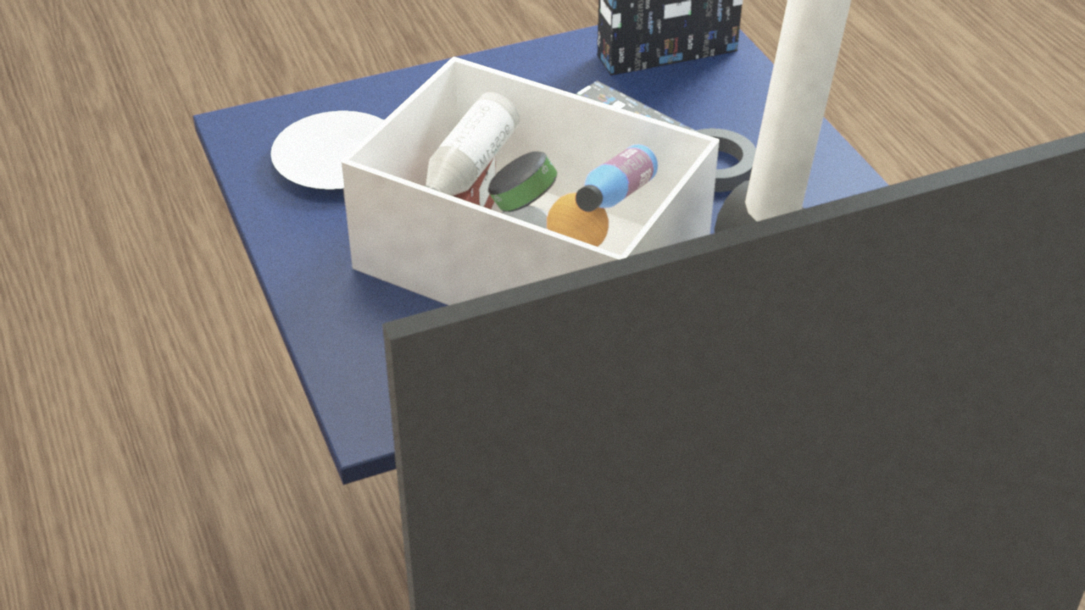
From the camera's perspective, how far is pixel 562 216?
1.80m

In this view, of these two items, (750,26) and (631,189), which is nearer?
(631,189)

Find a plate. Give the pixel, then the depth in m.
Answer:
(320, 146), 2.120 m

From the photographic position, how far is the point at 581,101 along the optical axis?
75.41 inches

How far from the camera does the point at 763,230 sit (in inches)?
49.22

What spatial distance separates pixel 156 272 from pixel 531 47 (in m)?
1.18

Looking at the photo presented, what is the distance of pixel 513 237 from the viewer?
1749 millimetres

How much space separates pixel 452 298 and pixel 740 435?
566mm

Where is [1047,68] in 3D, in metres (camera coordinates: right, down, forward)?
(1.233, -0.579, 3.694)

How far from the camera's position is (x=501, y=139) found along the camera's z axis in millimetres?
1893

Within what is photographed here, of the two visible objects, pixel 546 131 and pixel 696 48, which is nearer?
pixel 546 131

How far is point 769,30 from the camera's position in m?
3.82

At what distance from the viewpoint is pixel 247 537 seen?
8.570 ft

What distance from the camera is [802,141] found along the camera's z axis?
1.70m

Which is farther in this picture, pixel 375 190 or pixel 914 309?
pixel 375 190

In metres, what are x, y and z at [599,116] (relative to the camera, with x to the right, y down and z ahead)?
(0.072, -0.239, 1.915)

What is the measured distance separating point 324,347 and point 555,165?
409 millimetres

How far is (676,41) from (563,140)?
1.241 feet
